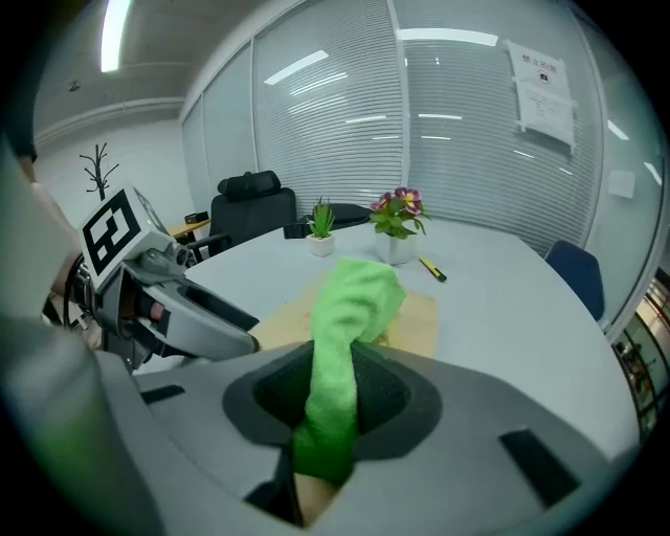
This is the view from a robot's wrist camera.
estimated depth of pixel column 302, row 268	329 millimetres.
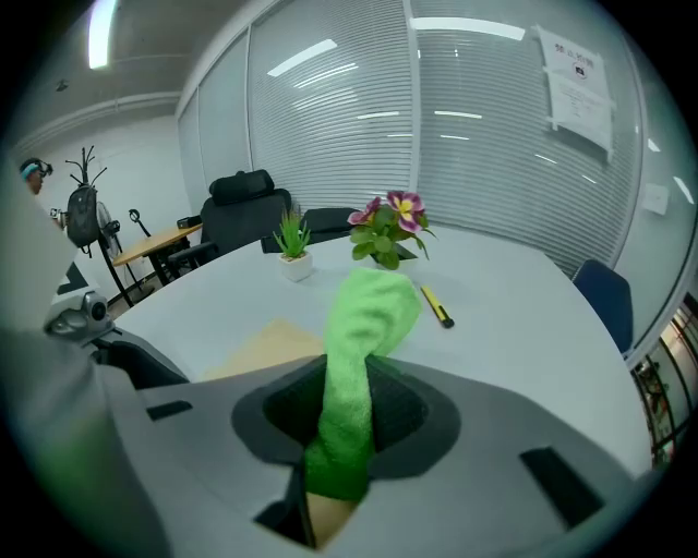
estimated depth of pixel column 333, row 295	261 millimetres.
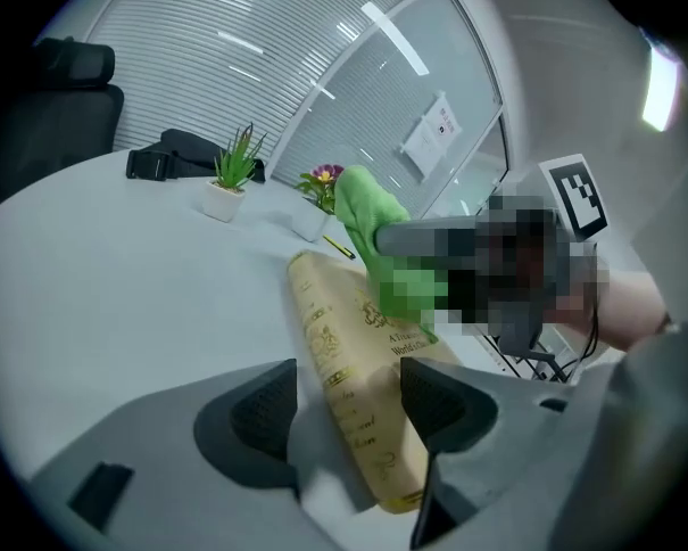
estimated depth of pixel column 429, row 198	1151 millimetres.
